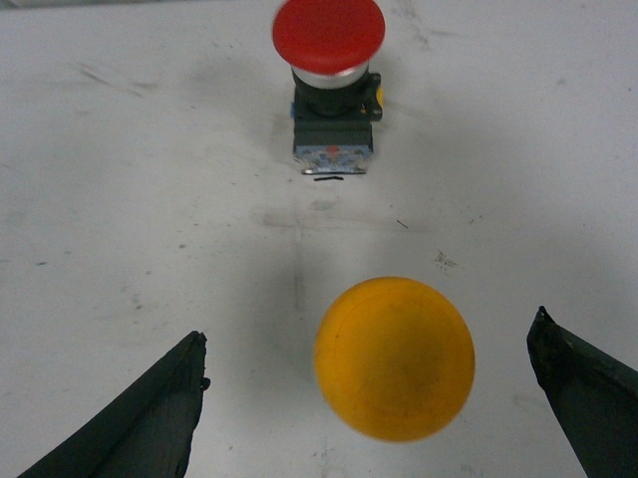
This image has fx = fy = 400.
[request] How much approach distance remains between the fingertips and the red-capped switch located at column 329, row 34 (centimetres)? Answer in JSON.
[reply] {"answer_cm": 7.2}
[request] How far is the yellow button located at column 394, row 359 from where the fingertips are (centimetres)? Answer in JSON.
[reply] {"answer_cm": 1.4}
